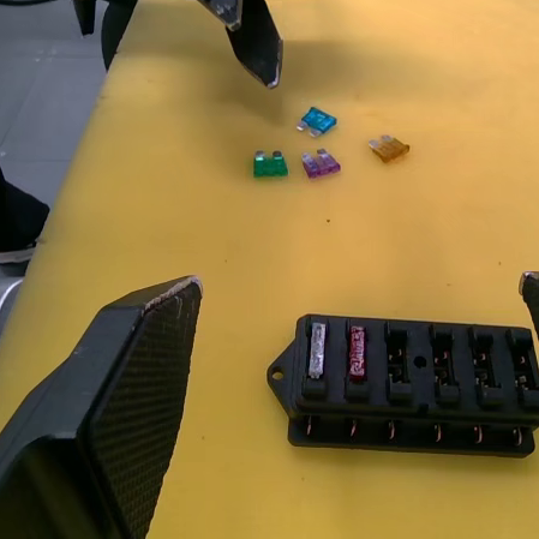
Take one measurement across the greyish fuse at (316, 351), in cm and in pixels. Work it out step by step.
Physical size ≈ 2.3 cm
Opposite edges: (315, 378), (319, 323)
Apparent size = sqrt((319 - 315)^2 + (378 - 323)^2) = 55 px
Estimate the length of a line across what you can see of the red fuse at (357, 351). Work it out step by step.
Physical size ≈ 2.2 cm
Opposite edges: (357, 327), (357, 381)
Apparent size = 381 - 327 = 54 px
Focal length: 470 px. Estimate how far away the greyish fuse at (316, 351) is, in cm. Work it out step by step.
Distance = focal length * physical size / apparent size = 470 * 2.3 / 55 = 19.7 cm
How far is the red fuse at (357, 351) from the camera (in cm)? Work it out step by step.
Distance = focal length * physical size / apparent size = 470 * 2.2 / 54 = 19.1 cm
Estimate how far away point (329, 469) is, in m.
0.193
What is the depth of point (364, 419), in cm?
18.1
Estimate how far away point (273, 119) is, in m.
0.308
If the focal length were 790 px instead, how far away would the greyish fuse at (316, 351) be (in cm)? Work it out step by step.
Distance = focal length * physical size / apparent size = 790 * 2.3 / 55 = 33.0 cm
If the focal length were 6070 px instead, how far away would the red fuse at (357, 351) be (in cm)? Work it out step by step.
Distance = focal length * physical size / apparent size = 6070 * 2.2 / 54 = 247.3 cm
